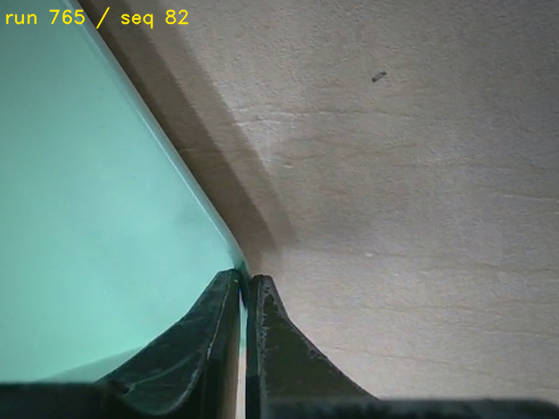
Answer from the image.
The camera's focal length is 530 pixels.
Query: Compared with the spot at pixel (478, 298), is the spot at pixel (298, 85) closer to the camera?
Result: Yes
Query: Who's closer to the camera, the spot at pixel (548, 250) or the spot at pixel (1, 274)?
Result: spot at pixel (548, 250)
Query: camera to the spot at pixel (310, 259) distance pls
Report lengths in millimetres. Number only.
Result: 162
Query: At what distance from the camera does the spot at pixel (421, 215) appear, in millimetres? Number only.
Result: 148
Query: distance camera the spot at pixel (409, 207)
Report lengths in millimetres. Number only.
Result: 148
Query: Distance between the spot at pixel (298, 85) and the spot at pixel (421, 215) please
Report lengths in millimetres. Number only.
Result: 50
